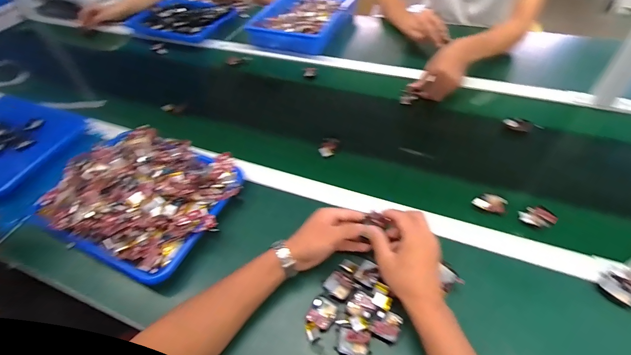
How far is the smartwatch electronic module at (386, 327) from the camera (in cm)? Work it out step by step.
Endpoints: (373, 319), (400, 332)
True size ≈ 4.2 cm
Size in pixels = √((400 - 373)² + (332 - 319)²) = 30 px
Focal length ≈ 320 px
Distance = focal length · true size / size in pixels = 320 · 4.2 / 30 = 44.8 cm
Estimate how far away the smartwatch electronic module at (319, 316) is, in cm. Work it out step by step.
Endpoints: (330, 298), (308, 341)
True size ≈ 6.7 cm
Size in pixels = √((330 - 308)² + (341 - 298)²) = 48 px
Distance = focal length · true size / size in pixels = 320 · 6.7 / 48 = 44.7 cm
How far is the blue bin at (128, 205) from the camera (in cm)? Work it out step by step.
Endpoints: (184, 140), (102, 262)
True size ≈ 27.1 cm
Size in pixels = √((184 - 102)² + (262 - 140)²) = 147 px
Distance = focal length · true size / size in pixels = 320 · 27.1 / 147 = 59.0 cm
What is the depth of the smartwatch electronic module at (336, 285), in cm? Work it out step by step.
Endpoints: (327, 277), (349, 295)
True size ≈ 4.3 cm
Size in pixels = √((349 - 327)² + (295 - 277)²) = 28 px
Distance = focal length · true size / size in pixels = 320 · 4.3 / 28 = 49.1 cm
